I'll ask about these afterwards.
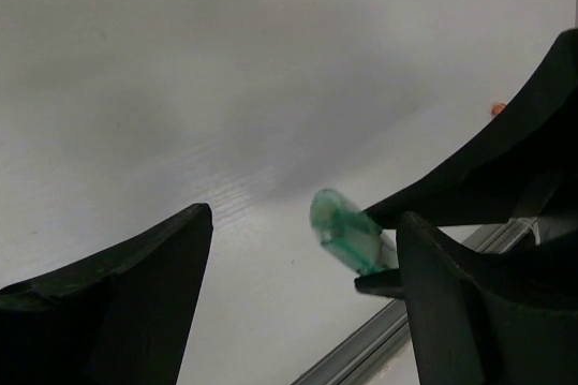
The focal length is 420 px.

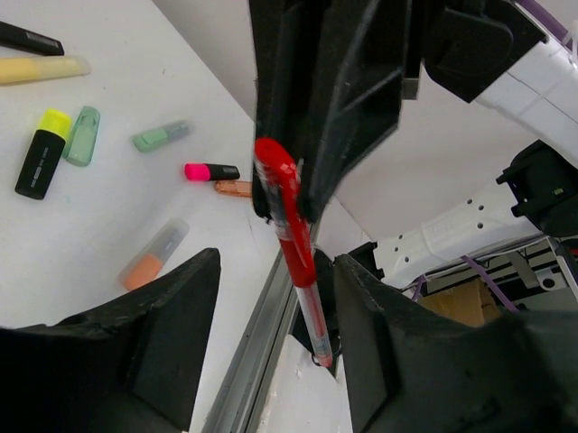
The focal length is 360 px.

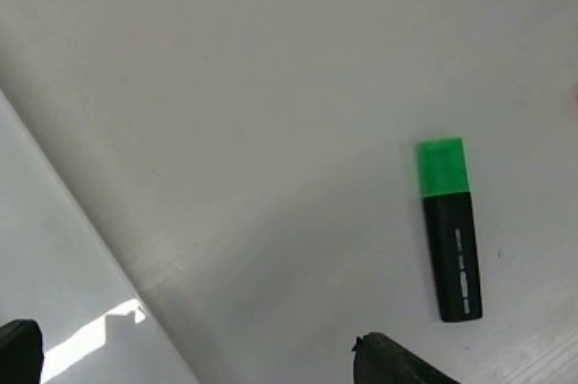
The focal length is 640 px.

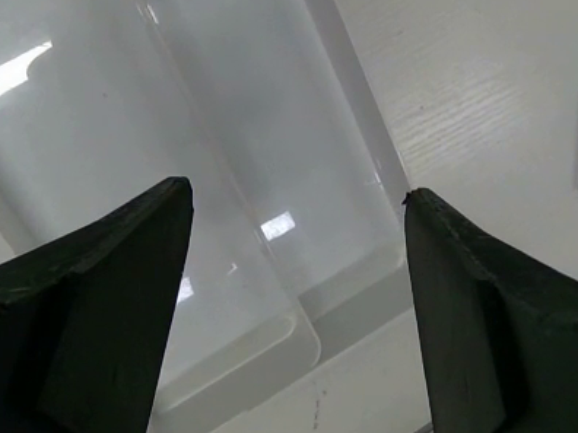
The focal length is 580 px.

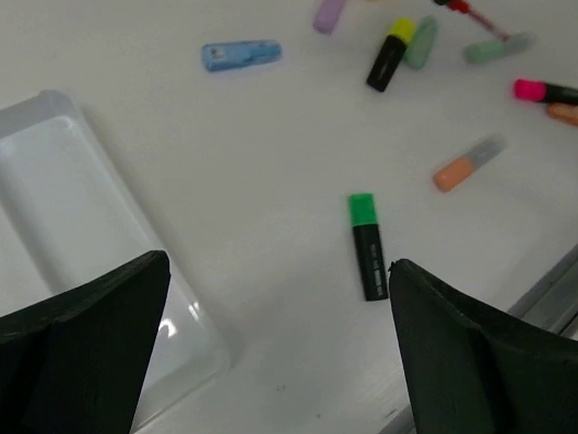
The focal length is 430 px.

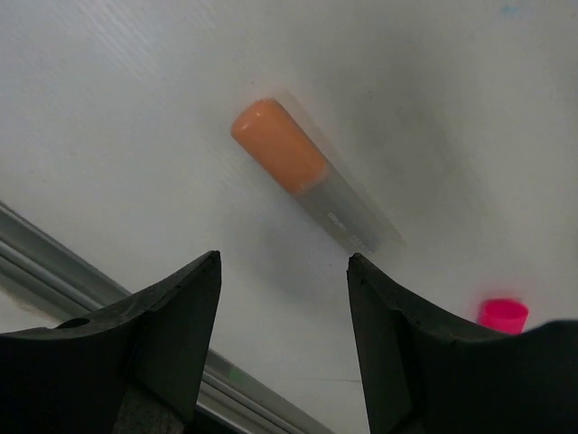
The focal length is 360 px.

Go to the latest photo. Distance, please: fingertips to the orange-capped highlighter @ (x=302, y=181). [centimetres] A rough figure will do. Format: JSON {"estimate_cm": 4}
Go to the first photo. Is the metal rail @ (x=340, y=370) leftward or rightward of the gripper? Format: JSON {"estimate": "right"}
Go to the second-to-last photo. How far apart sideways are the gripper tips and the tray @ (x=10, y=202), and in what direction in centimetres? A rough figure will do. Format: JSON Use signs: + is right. {"right_cm": -22}
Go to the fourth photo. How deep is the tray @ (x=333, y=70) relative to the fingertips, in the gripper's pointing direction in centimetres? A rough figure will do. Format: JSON {"estimate_cm": 15}
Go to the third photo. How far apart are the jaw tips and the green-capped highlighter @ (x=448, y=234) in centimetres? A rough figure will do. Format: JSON {"estimate_cm": 25}
